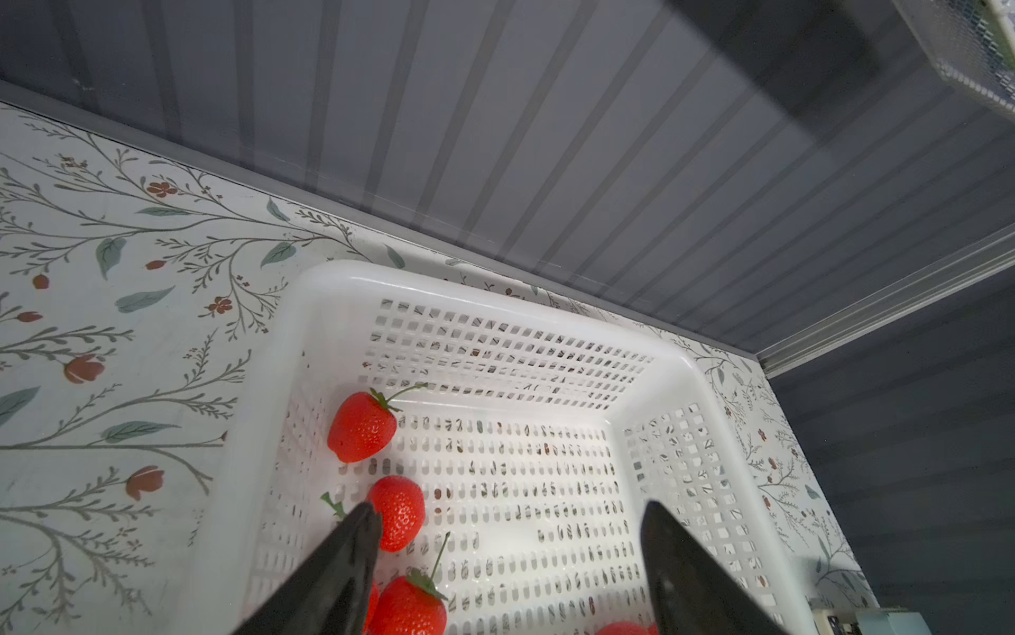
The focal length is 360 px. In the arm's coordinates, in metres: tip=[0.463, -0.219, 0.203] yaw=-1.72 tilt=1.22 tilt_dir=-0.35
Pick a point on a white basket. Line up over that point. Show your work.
White basket: pixel (565, 419)
Going straight down, the gripper lands at: (364, 586)
Offset right in the picture ≈ 0.162 m
Offset up in the picture ≈ 0.136 m
Picture right, in the arm's axes = (cos(yaw), sin(yaw)) = (cos(-1.72), sin(-1.72)) = (-0.149, -0.989)
Picture up, in the arm's axes = (-sin(yaw), cos(yaw)) = (0.989, -0.149)
Move = offset right · picture right + offset up · picture up = 0.162 · (-0.149, -0.989) + 0.136 · (0.989, -0.149) = (0.110, -0.180) m
Goal = tip + move = (0.463, -0.219) + (0.110, -0.180) = (0.573, -0.399) m
Distance to move = √(0.110² + (-0.180)²) = 0.211 m
Lined up already (within 0.02 m)? 0.211 ≥ 0.02, so no
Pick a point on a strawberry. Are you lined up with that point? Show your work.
Strawberry: pixel (365, 424)
Going straight down, the gripper lands at: (364, 586)
Offset right in the picture ≈ -0.027 m
Offset up in the picture ≈ 0.078 m
Picture right, in the arm's axes = (cos(yaw), sin(yaw)) = (cos(-1.72), sin(-1.72)) = (-0.149, -0.989)
Picture up, in the arm's axes = (-sin(yaw), cos(yaw)) = (0.989, -0.149)
Move = offset right · picture right + offset up · picture up = -0.027 · (-0.149, -0.989) + 0.078 · (0.989, -0.149) = (0.081, 0.015) m
Goal = tip + move = (0.463, -0.219) + (0.081, 0.015) = (0.544, -0.204) m
Distance to move = √(0.081² + 0.015²) = 0.082 m
Lined up (within 0.02 m)? 0.082 ≥ 0.02, so no
